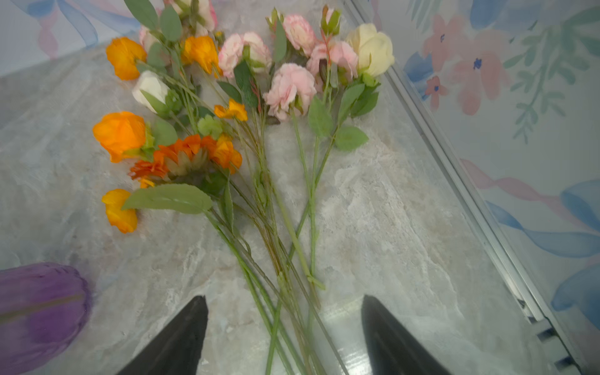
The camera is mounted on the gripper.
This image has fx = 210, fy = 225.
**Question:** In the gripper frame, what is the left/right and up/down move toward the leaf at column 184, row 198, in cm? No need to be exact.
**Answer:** left by 10 centimetres, then down by 2 centimetres

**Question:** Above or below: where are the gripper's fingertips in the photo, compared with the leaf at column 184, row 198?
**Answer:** below

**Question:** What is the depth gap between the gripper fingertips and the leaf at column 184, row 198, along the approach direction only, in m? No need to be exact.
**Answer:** around 0.13 metres

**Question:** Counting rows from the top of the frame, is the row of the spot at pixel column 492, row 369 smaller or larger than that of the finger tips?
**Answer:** larger

